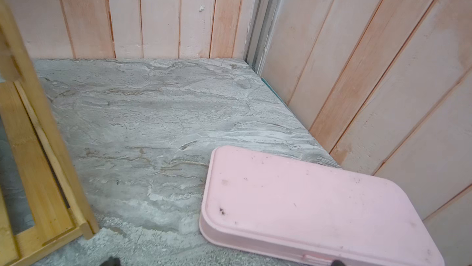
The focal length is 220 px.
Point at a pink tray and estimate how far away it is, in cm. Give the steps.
Position in the image: (288, 209)
Edges: (204, 191), (431, 239)
Apparent span = sqrt((431 - 204)**2 + (239 - 191)**2) = 232 px
Physical span ~ 20.5 cm
Depth = focal length * physical span / apparent span = 220 * 20.5 / 232 = 19.4 cm
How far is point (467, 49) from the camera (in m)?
0.208
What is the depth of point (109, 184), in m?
0.213
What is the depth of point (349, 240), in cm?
18.1
